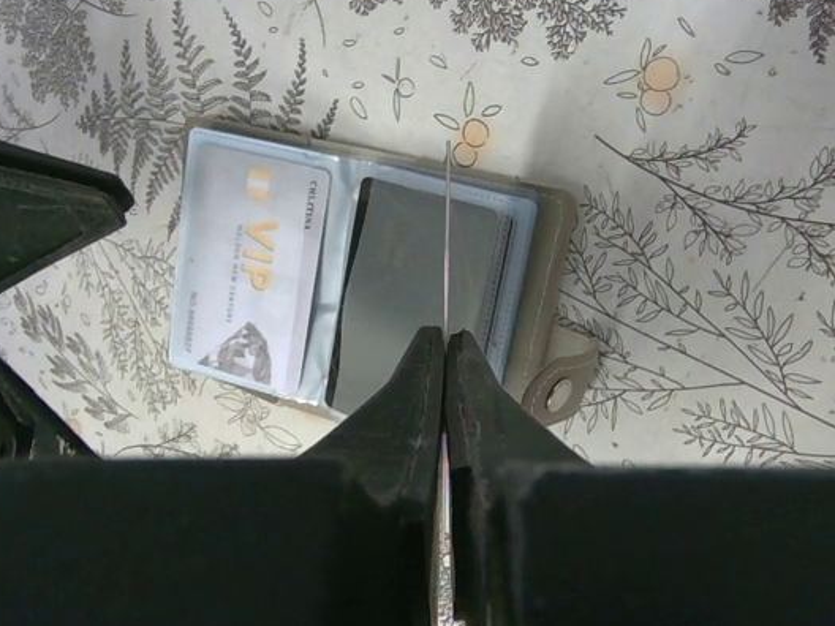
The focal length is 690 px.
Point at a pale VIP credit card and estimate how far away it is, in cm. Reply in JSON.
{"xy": [255, 203], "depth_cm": 24.9}
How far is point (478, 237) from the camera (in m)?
0.215
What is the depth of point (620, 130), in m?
0.201
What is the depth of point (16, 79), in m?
0.347
